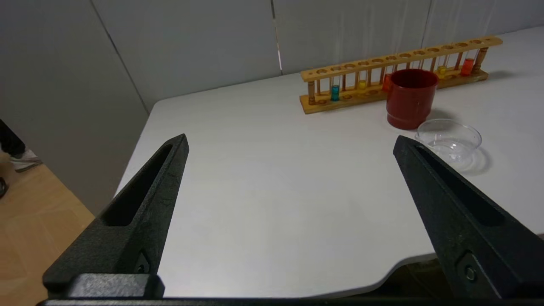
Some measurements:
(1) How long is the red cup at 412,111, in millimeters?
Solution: About 114 mm, I think.
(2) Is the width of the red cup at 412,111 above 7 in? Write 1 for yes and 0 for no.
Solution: 0
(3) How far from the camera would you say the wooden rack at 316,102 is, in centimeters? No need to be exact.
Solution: Approximately 60 cm.
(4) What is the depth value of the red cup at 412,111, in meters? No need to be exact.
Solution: That's 0.48 m.
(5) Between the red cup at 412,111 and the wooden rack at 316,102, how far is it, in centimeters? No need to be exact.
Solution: 20 cm or so.
